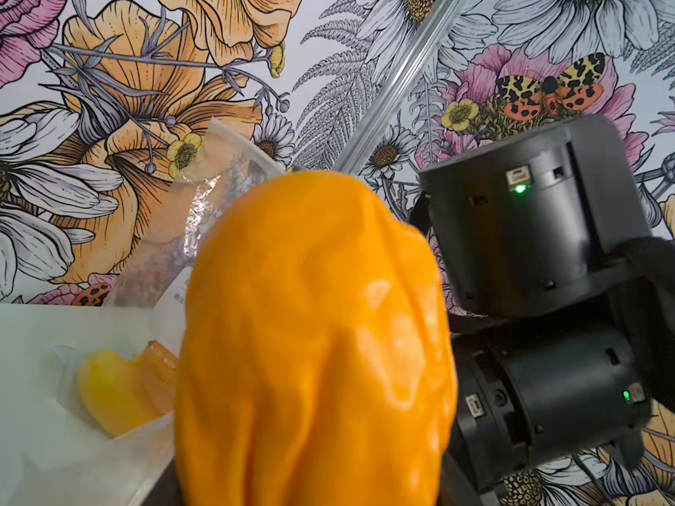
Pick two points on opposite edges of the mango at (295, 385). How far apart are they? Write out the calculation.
Actual size ≈ 5.5 cm
Endpoints: (177, 385), (457, 385)
Size in the image = 457 − 177 = 280 px
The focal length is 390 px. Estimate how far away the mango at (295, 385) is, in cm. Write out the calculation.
Depth = focal length × actual size / size in the image = 390 × 5.5 / 280 = 7.7 cm
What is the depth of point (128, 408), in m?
0.41
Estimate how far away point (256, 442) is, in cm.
7.0
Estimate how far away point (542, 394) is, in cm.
15.2
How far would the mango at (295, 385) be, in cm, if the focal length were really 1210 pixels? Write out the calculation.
Depth = focal length × actual size / size in the image = 1210 × 5.5 / 280 = 23.8 cm
